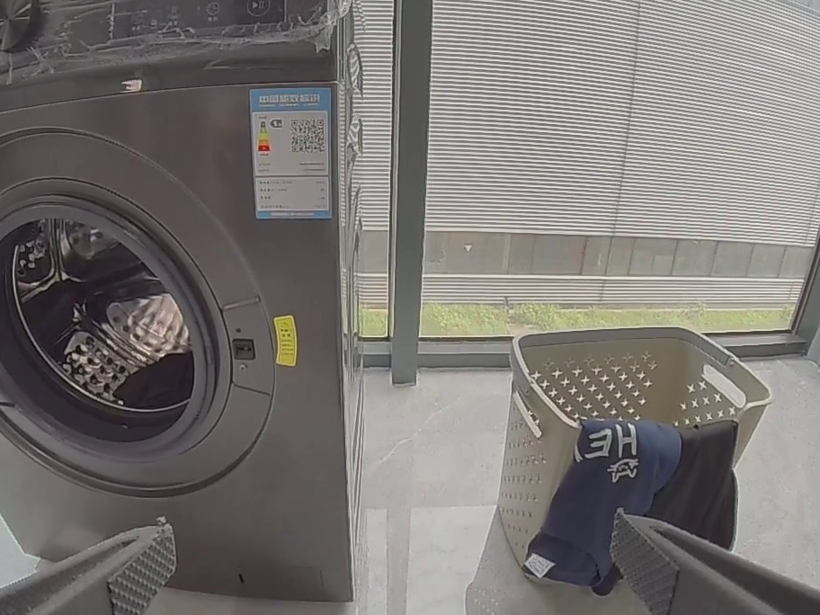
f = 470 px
Q1. To get the blue-and-white label onto the dark garment at (627, 462), is the required image direction down or up?
A1. down

Q2. Would you say the blue-and-white label is wider than 30mm? Yes or no?
A2. yes

Q3. in the image, relative to the dark garment at (627, 462), is the blue-and-white label left or right?
A3. left

Q4. Looking at the picture, is the black garment at (699, 500) down or up from the blue-and-white label? Just say which.
A4. down

Q5. Destination is the black garment at (699, 500). Moving the blue-and-white label there: closer to the camera or farther from the camera?
A5. farther

